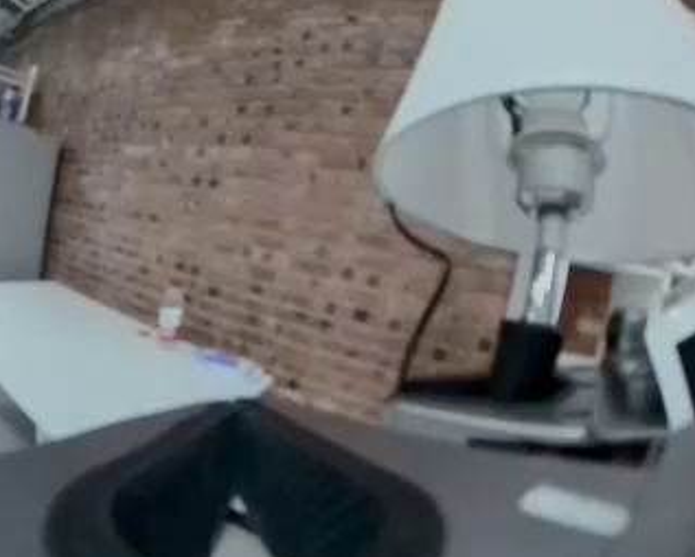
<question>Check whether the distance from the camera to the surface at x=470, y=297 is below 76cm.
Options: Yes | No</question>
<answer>No</answer>
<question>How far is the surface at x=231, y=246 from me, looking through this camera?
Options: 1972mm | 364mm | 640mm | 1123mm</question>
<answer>1123mm</answer>
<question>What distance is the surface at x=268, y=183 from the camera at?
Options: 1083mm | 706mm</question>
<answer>1083mm</answer>
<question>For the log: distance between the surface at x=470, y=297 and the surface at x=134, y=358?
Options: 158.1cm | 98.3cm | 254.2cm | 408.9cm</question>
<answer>98.3cm</answer>
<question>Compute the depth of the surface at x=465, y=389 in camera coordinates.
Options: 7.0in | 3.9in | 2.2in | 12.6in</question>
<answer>7.0in</answer>
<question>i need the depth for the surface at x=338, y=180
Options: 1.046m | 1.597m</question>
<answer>1.046m</answer>
